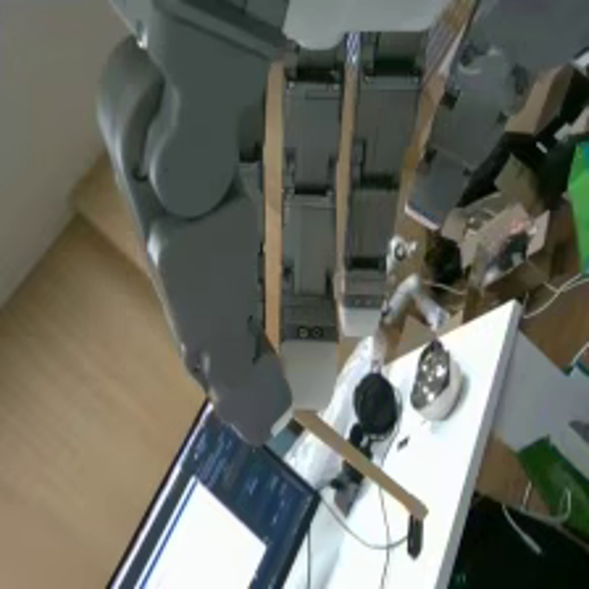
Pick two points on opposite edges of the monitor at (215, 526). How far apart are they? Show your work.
True size ≈ 32.9 cm
Endpoints: (155, 495), (290, 566)
Size in pixels = √((290 - 155)² + (566 - 495)²) = 153 px
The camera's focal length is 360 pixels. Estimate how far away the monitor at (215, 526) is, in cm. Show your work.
Distance = focal length × true size / size in pixels = 360 × 32.9 / 153 = 77.4 cm
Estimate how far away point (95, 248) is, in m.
2.57
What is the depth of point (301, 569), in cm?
93.8
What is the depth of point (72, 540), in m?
2.17
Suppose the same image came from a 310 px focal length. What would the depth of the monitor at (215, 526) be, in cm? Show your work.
Distance = focal length × true size / size in pixels = 310 × 32.9 / 153 = 66.7 cm
